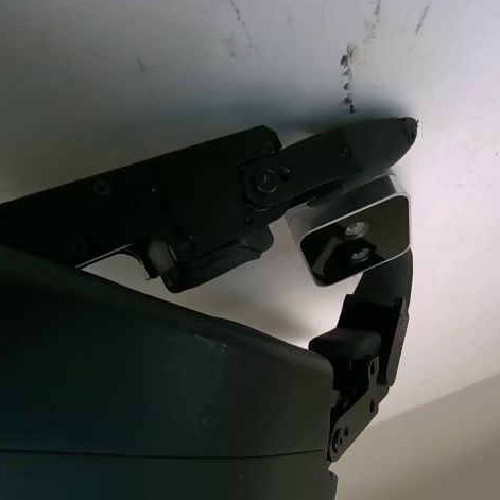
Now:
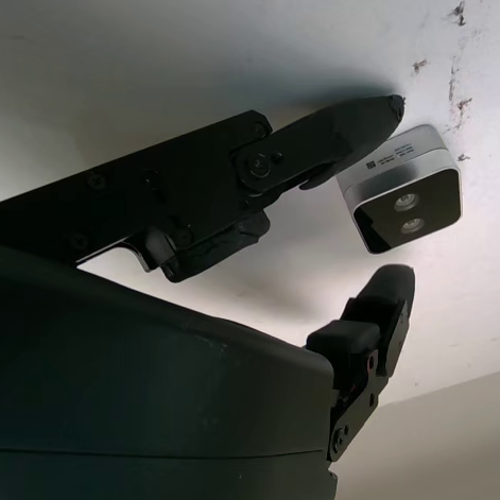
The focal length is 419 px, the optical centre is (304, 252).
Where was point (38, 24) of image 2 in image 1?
out of view
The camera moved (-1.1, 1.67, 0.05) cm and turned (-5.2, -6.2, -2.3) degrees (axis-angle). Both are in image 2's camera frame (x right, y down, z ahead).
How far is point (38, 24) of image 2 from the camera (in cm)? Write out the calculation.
In image 1: out of view, so can't triangulate
Estimated depth ≈ 9.2 cm
